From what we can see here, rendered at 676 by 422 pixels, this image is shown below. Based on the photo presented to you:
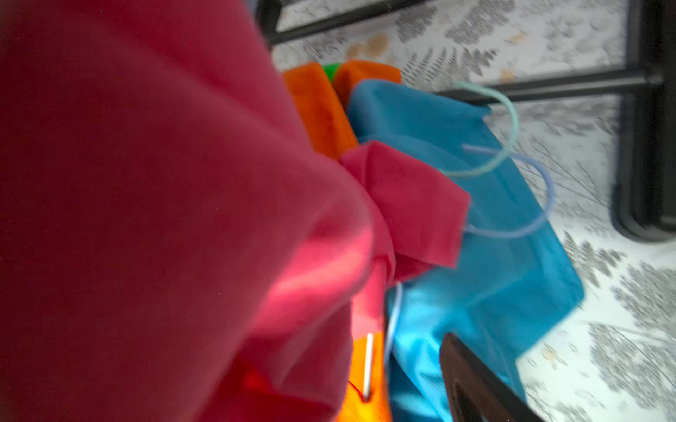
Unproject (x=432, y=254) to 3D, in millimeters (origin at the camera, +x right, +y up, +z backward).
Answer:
(59, -25, -154)

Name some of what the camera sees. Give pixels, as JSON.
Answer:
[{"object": "mint hanger hook", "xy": [517, 122]}, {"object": "lilac hanger hook", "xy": [551, 192]}]

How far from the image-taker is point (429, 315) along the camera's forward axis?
0.503 feet

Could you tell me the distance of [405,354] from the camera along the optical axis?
0.548ft

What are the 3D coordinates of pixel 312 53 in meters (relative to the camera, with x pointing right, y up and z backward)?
(-0.053, 0.275, -0.437)

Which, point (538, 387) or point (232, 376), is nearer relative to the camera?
point (232, 376)

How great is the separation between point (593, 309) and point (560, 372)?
57 mm

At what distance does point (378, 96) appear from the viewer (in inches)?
9.02

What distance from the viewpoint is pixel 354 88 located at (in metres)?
0.240

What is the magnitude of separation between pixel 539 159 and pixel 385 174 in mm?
178

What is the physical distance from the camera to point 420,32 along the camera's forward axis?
333 mm

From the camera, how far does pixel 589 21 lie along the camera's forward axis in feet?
0.782

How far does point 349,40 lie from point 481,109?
0.849 feet

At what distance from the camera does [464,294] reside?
0.507 ft

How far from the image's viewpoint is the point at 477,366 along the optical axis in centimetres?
7.6

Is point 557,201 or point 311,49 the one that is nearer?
point 557,201

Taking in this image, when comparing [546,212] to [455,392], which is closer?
[455,392]

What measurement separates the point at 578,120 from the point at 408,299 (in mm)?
237
